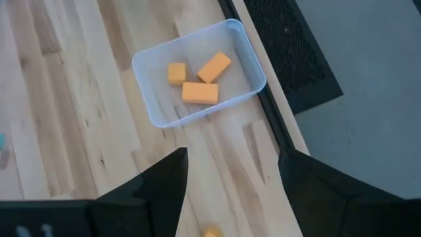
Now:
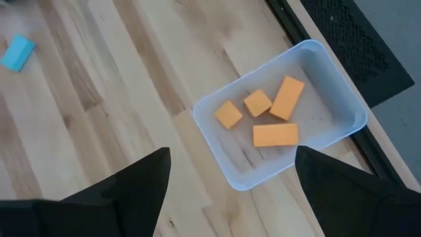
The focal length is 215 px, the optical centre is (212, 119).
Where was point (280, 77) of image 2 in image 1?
[215, 52]
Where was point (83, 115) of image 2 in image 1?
[40, 60]
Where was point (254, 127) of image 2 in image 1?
[184, 83]
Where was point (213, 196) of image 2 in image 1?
[143, 142]
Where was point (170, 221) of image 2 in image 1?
[101, 160]
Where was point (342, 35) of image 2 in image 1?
[292, 45]
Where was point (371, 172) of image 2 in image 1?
[274, 137]
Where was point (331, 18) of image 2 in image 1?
[286, 29]
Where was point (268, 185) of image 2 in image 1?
[190, 138]
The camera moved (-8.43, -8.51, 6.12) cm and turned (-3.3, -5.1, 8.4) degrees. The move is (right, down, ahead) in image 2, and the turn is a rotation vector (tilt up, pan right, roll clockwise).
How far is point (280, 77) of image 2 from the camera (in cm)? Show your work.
In image 1: (215, 52)
Lens distortion: small
Without the rotation = (215, 52) rotated by (3.3, 5.1, -8.4) degrees = (223, 37)
Parallax in x = 223 - 280 = -57 px
Pixels from centre = 223 - 212 = 11 px
Depth = (focal length · move right - pixels from centre · move ahead) / parallax = (215 · (-8.43) - 11 · 6.12) / (-57) = (-1812.45 - 67.32) / (-57) = -1879.77 / (-57) = 33.0 cm
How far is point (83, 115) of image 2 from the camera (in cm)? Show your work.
In image 1: (40, 60)
Lens distortion: small
Without the rotation = (40, 60) rotated by (3.3, 5.1, -8.4) degrees = (60, 74)
Parallax in y = 74 - 115 = -41 px
Pixels from centre = 74 - 119 = -45 px
Depth = (focal length · move down - pixels from centre · move ahead) / parallax = (215 · (-8.51) - (-45) · 6.12) / (-41) = (-1829.65 - (-275.4)) / (-41) = -1554.25 / (-41) = 37.9 cm
